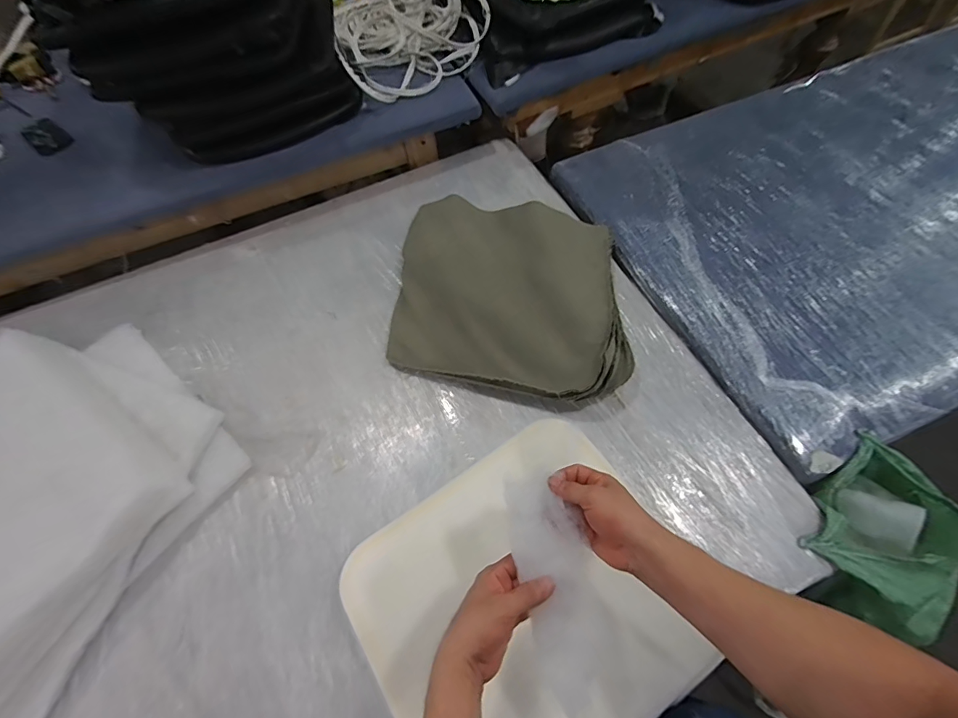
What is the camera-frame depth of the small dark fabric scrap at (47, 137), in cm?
112.2
